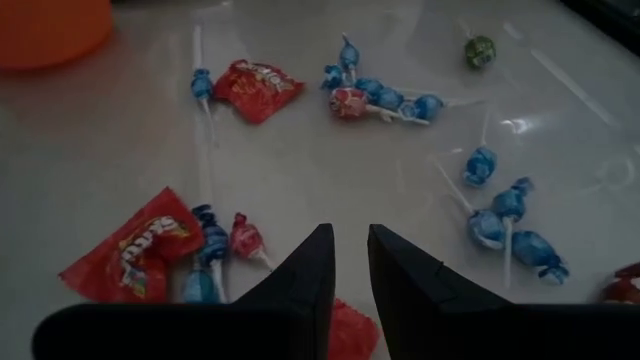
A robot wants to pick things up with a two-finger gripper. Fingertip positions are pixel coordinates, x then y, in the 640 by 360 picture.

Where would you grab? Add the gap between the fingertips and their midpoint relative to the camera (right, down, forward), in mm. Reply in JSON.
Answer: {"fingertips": [[485, 191], [558, 303]], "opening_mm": 83, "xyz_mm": [131, 40, 216]}

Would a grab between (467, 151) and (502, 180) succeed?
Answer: Yes

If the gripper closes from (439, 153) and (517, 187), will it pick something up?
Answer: No

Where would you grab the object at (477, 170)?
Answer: [[462, 200], [493, 148]]

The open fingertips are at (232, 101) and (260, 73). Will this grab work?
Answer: No

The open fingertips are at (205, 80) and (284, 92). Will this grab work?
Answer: No

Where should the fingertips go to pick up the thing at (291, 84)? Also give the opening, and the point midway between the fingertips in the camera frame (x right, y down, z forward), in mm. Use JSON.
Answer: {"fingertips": [[222, 113], [284, 67]], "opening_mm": 85, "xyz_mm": [-64, -88, 310]}

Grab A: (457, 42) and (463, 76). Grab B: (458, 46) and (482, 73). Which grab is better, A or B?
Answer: B

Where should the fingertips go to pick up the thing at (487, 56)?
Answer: [[453, 69], [499, 51]]

